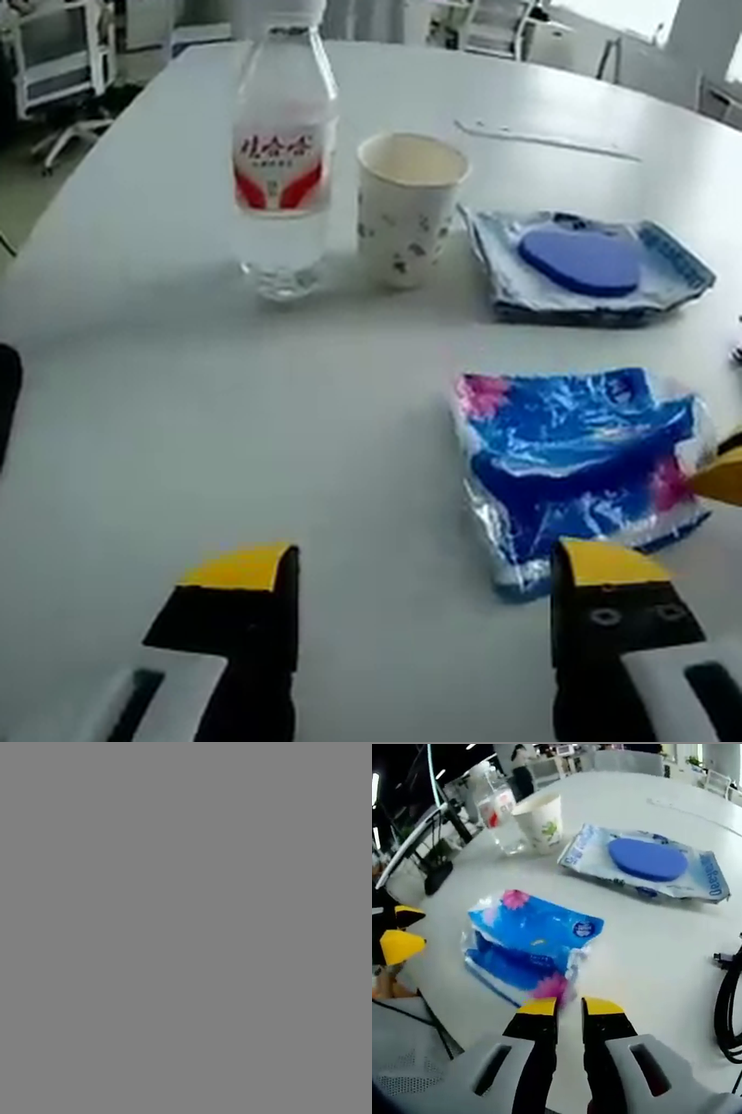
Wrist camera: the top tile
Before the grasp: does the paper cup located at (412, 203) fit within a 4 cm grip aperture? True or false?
false
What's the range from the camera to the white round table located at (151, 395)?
~20.3 cm
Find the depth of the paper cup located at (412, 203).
~23.5 cm
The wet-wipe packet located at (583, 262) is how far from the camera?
~33.3 cm
